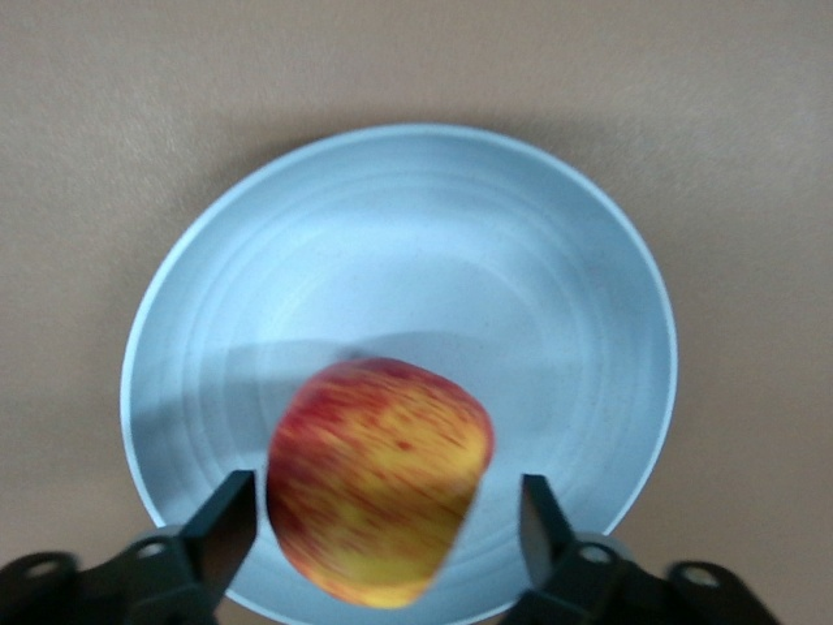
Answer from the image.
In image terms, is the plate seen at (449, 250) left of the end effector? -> No
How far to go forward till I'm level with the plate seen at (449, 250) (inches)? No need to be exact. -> 1 in
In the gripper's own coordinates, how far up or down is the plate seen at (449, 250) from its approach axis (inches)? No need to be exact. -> Up 3 in
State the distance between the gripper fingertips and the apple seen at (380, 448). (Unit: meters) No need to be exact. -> 0.03 m
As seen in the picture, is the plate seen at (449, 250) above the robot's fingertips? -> Yes
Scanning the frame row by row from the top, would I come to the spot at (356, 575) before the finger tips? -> No
